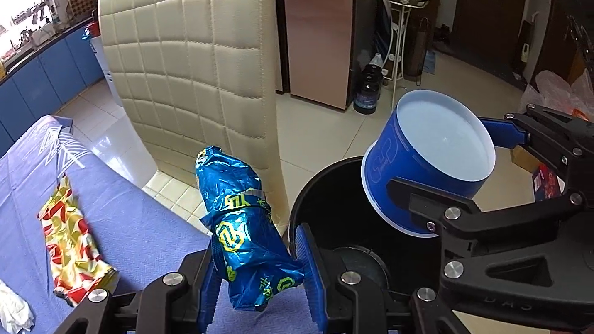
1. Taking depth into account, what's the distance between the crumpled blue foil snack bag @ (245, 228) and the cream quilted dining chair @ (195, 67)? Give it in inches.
12.3
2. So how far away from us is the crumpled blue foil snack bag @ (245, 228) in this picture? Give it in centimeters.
9.3
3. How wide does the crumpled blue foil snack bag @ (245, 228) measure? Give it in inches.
1.1
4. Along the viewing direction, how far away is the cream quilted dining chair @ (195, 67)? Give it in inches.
13.4
